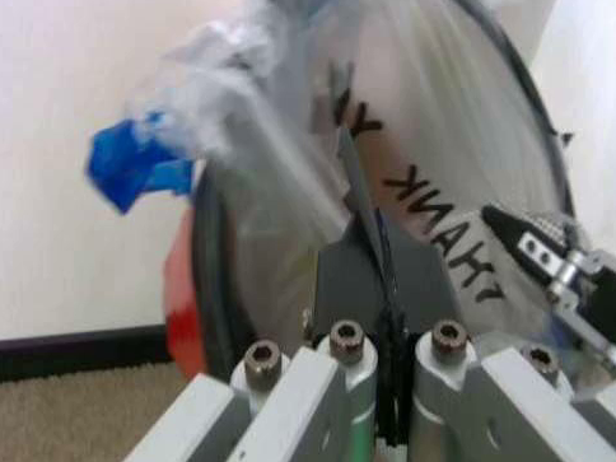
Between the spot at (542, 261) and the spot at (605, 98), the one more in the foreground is the spot at (542, 261).
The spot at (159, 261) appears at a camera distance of 52.8 centimeters.
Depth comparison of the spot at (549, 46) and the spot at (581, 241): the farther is the spot at (549, 46).
